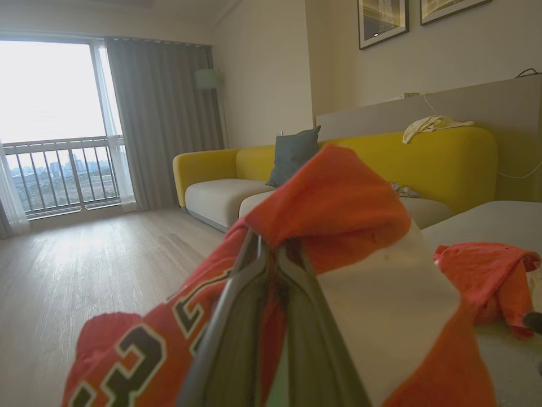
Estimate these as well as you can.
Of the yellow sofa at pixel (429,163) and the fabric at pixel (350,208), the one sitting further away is the yellow sofa.
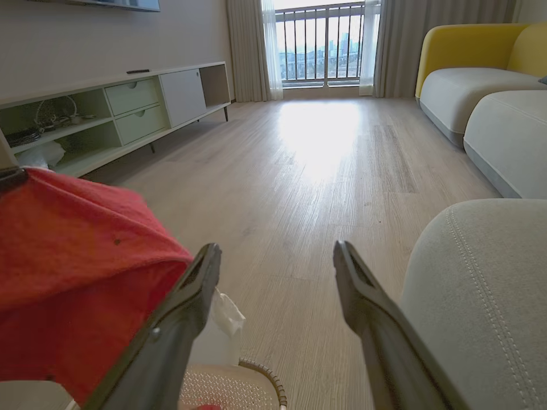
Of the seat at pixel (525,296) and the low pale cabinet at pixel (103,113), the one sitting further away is the low pale cabinet.
